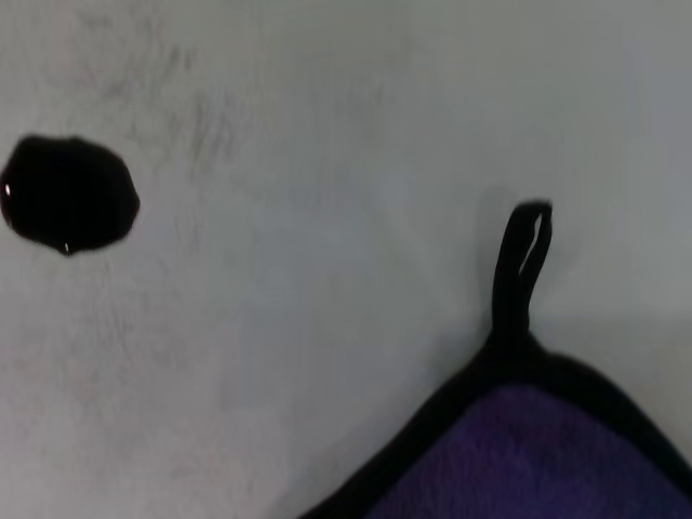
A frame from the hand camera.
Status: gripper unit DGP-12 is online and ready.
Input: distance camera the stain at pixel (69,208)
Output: Maybe 20.9 centimetres.
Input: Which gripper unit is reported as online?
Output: DGP-12
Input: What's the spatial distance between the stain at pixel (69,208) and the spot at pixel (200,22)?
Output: About 8.0 centimetres, straight-line.
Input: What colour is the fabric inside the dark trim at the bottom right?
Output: Dark purple
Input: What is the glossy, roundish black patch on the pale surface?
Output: It looks like a small puddle or blob of dark liquid.
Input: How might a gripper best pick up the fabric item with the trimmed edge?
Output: Pinch the loop at its corner and lift gently, keeping it clear of the dark blob.
